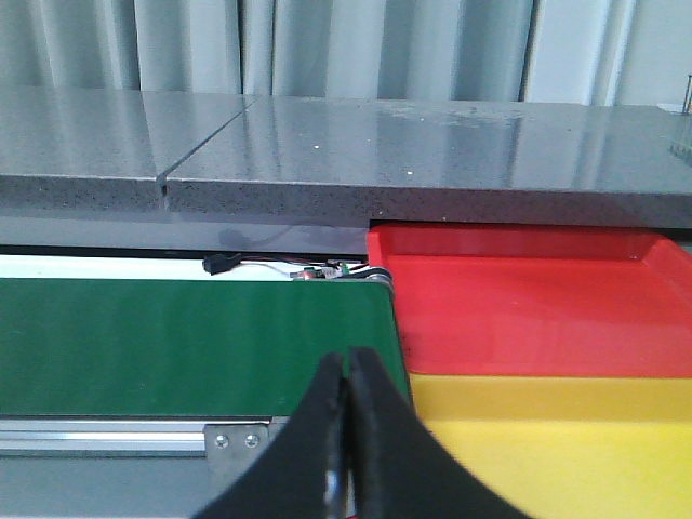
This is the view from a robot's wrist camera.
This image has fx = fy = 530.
**Seen from the camera, does the smooth yellow tray @ (568, 448) have to move closer or farther to get over to the shallow red plastic tray @ (495, 300)?
(A) farther
(B) closer**
(A)

**gripper close to the shallow red plastic tray @ (495, 300): should it move right or left to line up?
(A) right
(B) left**
(A)

**Determine whether the smooth yellow tray @ (568, 448) lies to the right or left of the gripper in image coordinates.
(A) left
(B) right**
(B)

**Starting at the shallow red plastic tray @ (495, 300) in the picture, would you move down or up to reach the smooth yellow tray @ (568, 448)?
(A) down
(B) up**
(A)

